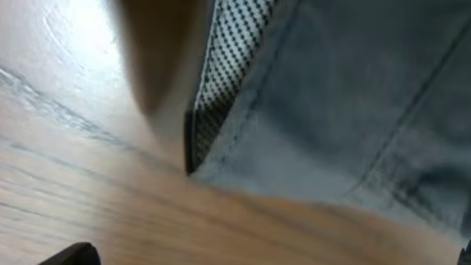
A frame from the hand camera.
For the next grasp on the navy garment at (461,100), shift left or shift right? Confirmed: right.
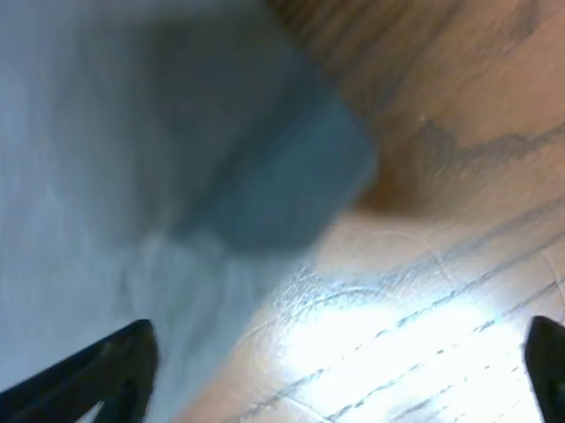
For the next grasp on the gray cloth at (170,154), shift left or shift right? Confirmed: left.
